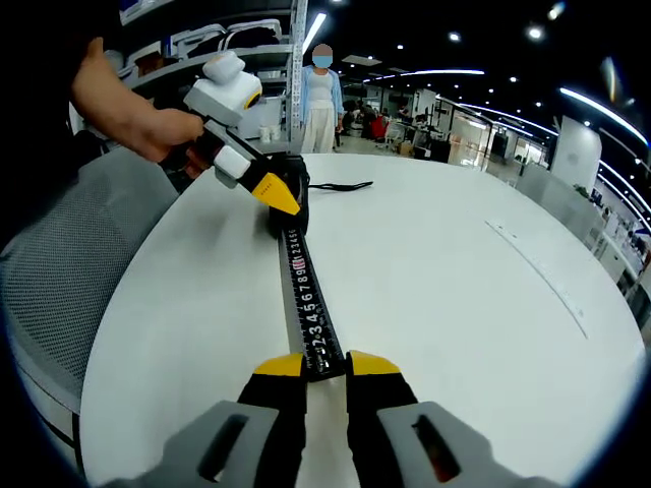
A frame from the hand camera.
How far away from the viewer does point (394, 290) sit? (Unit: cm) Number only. 19.6
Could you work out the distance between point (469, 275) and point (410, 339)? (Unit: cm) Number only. 12.6
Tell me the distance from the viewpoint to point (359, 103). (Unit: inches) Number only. 185.1
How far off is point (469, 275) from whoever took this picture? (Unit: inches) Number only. 8.5
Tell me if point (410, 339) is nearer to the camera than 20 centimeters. yep
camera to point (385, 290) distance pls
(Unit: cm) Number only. 19.6
